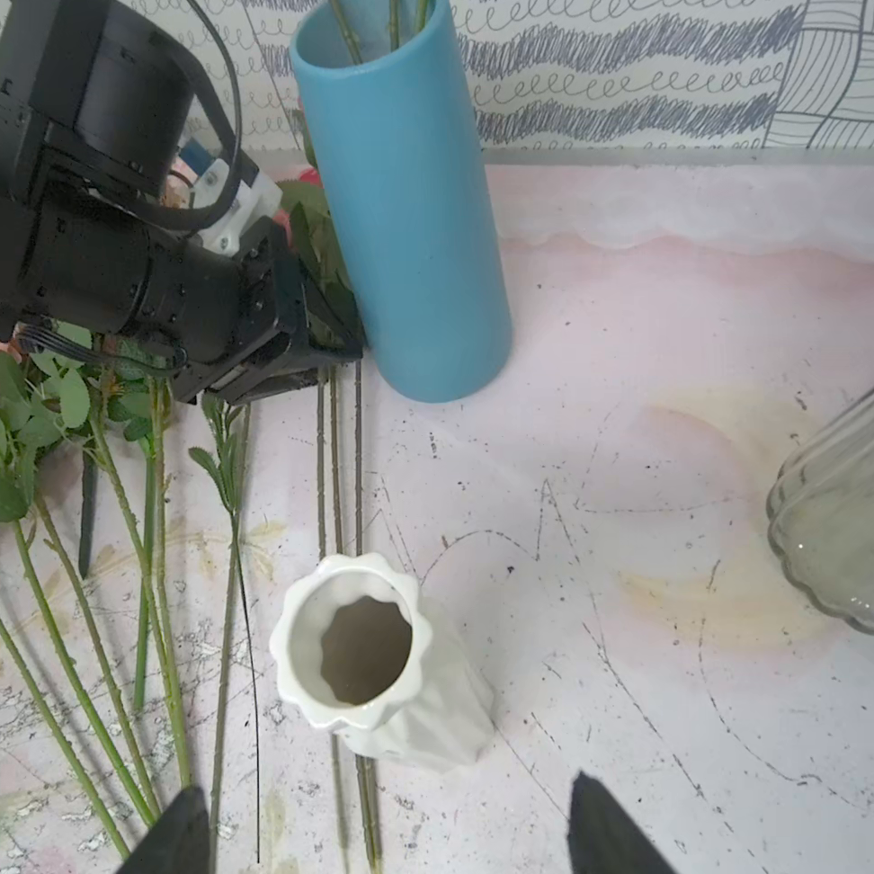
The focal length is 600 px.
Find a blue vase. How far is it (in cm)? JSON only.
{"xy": [392, 107], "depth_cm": 25.5}
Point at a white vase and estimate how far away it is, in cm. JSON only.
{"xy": [422, 721], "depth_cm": 19.6}
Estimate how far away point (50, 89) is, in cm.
23.0
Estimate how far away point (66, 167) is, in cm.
24.4
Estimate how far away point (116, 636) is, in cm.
41.2
